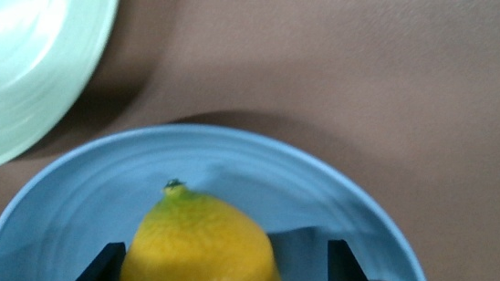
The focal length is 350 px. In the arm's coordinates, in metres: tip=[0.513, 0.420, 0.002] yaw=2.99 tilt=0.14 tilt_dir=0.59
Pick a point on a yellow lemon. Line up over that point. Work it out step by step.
Yellow lemon: at (203, 264)
Where the gripper would land: (228, 244)
Offset right in the image ≈ 0.000 m
Offset up in the image ≈ 0.021 m, after correcting for the viewing angle (in raw pixels, the point is below the landing spot)
Image right, in the arm's axes = (cos(yaw), sin(yaw)) = (cos(2.99), sin(2.99)) = (-0.989, 0.151)
Image up, in the arm's axes = (-sin(yaw), cos(yaw)) = (-0.151, -0.989)
Move = offset right * image right + offset up * image up = 0.000 * (-0.989, 0.151) + 0.021 * (-0.151, -0.989) = (-0.003, -0.021) m
Target = tip + move = (0.513, 0.420) + (-0.003, -0.021) = (0.510, 0.399) m
Distance to move = sqrt((-0.003)^2 + (-0.021)^2) = 0.021 m
Lined up before the move (within 0.02 m)? 0.021 >= 0.02, so no
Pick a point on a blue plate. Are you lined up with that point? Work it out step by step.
Blue plate: at (321, 189)
Where the gripper would land: (228, 244)
Offset right in the image ≈ 0.040 m
Offset up in the image ≈ 0.034 m
Image right, in the arm's axes = (cos(yaw), sin(yaw)) = (cos(2.99), sin(2.99)) = (-0.989, 0.151)
Image up, in the arm's axes = (-sin(yaw), cos(yaw)) = (-0.151, -0.989)
Move = offset right * image right + offset up * image up = 0.040 * (-0.989, 0.151) + 0.034 * (-0.151, -0.989) = (-0.045, -0.028) m
Target = tip + move = (0.513, 0.420) + (-0.045, -0.028) = (0.468, 0.392) m
Distance to move = sqrt((-0.045)^2 + (-0.028)^2) = 0.053 m
Lined up (within 0.02 m)? 0.053 >= 0.02, so no
